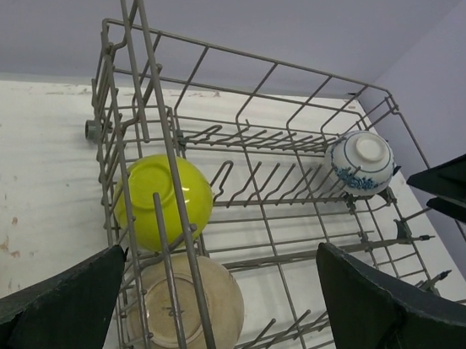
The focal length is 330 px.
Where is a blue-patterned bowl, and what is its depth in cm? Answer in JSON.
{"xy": [360, 156], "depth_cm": 51.1}
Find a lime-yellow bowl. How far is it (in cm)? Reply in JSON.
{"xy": [150, 177], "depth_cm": 33.0}
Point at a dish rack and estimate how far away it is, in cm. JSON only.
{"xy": [276, 145], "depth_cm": 59.2}
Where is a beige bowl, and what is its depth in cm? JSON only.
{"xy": [221, 289], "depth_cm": 29.9}
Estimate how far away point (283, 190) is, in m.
0.55
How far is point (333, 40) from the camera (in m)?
0.64
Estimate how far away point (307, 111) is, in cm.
69.0
